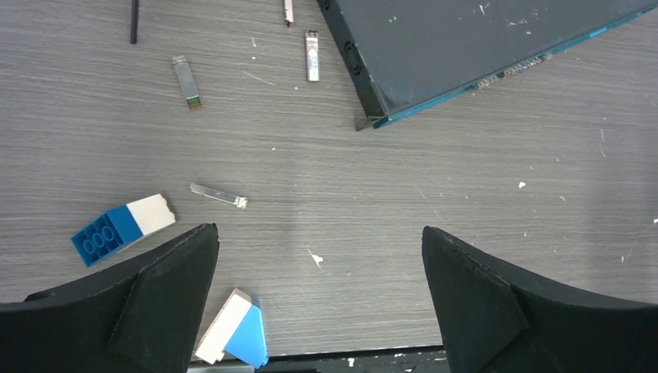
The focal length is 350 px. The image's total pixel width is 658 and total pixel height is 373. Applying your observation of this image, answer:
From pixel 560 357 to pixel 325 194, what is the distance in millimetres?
325

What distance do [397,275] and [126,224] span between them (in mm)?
280

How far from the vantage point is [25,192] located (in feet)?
1.04

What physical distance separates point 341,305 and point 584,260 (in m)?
0.33

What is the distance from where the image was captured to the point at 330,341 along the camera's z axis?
373mm

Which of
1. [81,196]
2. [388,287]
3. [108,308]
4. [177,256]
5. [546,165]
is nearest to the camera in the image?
[108,308]

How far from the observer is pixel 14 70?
1.057 ft

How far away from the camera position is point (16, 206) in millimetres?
315

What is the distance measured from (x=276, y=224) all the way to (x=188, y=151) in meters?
0.12

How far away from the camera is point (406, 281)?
0.40m

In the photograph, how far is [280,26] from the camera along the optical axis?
0.39m

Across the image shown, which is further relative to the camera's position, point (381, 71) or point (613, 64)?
point (613, 64)

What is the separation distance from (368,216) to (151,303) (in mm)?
316

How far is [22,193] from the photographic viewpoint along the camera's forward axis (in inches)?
12.48

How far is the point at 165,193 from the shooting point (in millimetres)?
346

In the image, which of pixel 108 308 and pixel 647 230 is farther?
pixel 647 230

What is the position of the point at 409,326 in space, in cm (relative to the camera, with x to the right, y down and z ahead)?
(9.1, 15.9, 39.4)

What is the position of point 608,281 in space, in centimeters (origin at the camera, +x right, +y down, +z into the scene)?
(37.3, 12.6, 46.3)

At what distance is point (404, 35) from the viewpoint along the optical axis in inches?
14.62

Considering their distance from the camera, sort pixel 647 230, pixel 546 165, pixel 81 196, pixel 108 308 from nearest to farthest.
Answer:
pixel 108 308, pixel 81 196, pixel 546 165, pixel 647 230

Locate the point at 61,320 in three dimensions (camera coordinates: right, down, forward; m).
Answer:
(-0.047, 0.023, 0.059)

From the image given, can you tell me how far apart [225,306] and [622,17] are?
0.59 meters
